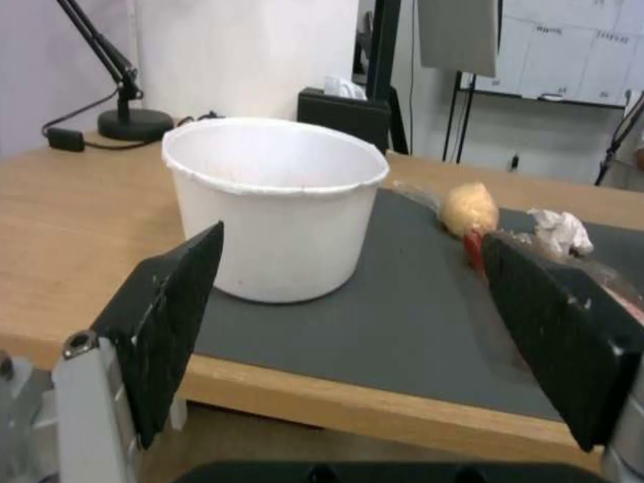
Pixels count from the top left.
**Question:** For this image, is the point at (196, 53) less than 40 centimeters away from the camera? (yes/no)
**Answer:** no

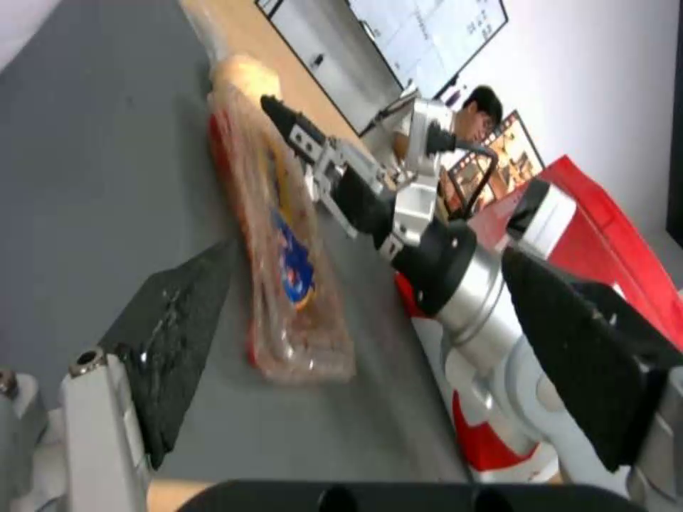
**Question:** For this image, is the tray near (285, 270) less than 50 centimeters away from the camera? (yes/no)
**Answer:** yes

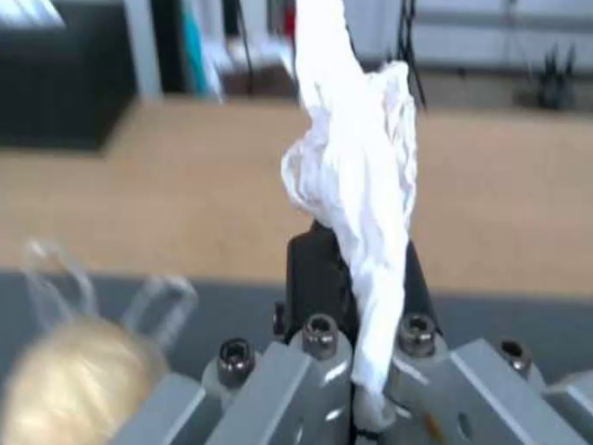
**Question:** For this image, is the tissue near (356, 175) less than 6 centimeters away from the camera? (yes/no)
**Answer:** no

